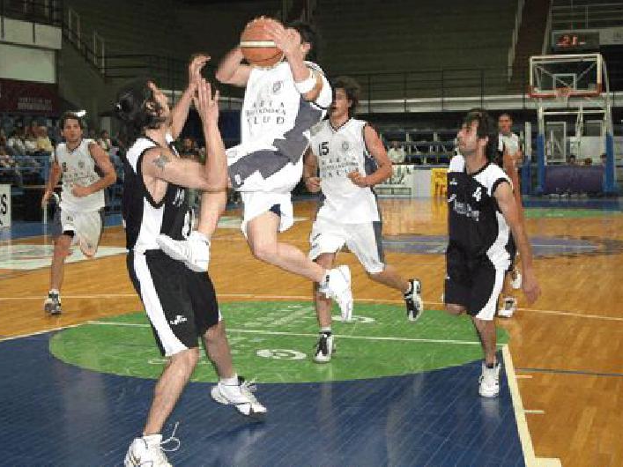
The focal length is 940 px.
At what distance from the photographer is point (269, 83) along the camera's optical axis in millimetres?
5974

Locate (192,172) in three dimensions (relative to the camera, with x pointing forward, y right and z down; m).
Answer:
(4.37, -0.55, -0.28)

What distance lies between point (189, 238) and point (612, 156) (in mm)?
23716

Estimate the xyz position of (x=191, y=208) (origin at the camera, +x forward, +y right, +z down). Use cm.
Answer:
(499, -63, -13)

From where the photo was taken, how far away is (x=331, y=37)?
116 ft

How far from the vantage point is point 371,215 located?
7.32 m

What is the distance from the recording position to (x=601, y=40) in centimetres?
3204

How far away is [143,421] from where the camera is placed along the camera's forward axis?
5.37m

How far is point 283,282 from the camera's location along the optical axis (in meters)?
11.2

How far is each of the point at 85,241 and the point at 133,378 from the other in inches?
127

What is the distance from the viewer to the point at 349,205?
7303mm

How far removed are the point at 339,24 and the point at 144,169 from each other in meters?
32.4

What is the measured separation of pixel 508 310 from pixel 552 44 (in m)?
26.0

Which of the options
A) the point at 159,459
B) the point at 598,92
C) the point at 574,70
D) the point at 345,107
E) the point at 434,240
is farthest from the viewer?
the point at 574,70

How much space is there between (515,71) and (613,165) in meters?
6.52

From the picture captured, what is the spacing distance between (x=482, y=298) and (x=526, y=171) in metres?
23.0

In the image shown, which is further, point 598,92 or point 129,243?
point 598,92

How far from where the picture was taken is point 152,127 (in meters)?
4.59

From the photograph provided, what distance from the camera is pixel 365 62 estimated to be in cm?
3468

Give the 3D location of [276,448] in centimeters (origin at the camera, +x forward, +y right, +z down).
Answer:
(487, -18, 111)

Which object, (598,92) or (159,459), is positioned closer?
(159,459)

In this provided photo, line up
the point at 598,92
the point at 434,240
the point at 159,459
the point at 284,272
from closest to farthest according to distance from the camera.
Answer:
the point at 159,459
the point at 284,272
the point at 434,240
the point at 598,92

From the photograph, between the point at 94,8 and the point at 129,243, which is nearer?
the point at 129,243
